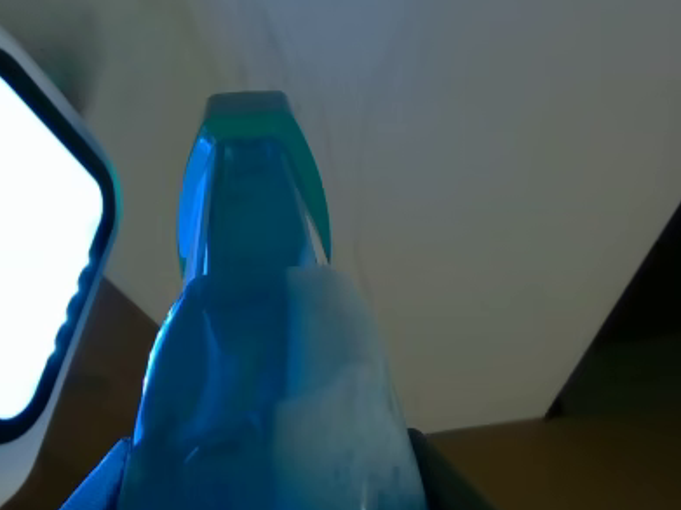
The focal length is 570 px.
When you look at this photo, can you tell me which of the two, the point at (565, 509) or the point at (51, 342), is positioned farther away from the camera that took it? point at (565, 509)
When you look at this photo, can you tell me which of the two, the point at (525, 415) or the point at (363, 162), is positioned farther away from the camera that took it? point at (525, 415)
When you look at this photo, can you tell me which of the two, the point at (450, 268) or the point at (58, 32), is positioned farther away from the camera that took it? point at (450, 268)
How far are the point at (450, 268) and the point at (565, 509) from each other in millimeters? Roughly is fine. 511
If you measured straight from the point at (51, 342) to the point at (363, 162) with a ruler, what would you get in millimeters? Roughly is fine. 179
